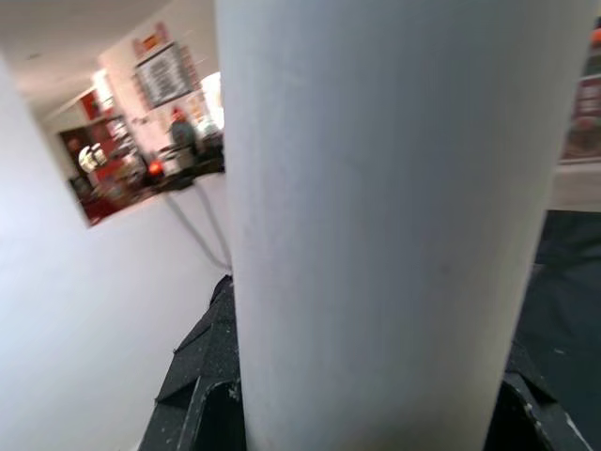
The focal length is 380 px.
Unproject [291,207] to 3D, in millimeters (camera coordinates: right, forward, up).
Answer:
(-1, 48, 2)

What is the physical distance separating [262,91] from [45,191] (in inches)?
38.77

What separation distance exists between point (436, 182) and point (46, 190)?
99.7 centimetres

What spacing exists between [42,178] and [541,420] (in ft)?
3.298

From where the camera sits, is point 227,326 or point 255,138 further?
point 227,326

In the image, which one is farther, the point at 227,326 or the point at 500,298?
the point at 227,326

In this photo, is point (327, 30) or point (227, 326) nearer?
point (327, 30)

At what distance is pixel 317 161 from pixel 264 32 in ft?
0.051

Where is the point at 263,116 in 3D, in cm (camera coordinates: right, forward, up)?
(-0.5, 4.6, 1.3)

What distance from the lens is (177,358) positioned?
0.241 ft

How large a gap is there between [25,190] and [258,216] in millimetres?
967

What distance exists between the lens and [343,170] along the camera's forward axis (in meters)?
0.044

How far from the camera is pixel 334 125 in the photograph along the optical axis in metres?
0.042

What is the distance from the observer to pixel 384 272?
0.048m

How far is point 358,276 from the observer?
48 mm

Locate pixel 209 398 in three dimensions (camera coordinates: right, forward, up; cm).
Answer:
(-1.4, 5.9, -2.8)

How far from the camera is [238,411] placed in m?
0.062

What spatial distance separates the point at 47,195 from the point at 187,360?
0.956 m

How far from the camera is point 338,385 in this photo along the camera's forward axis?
0.055 m

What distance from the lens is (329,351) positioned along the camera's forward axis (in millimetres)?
54

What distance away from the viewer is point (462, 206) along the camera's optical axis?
4.5 centimetres
